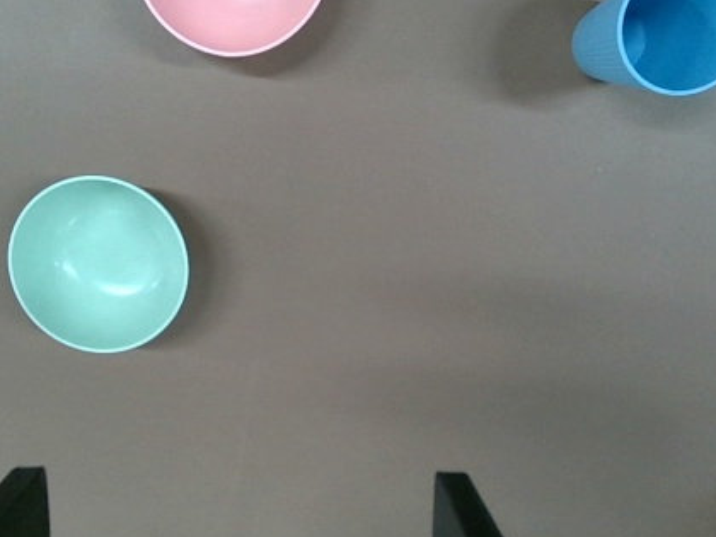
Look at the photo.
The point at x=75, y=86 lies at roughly 0.489 m from the camera.
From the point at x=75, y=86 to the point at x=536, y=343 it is 0.425 m.
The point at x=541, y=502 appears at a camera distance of 0.600 m.
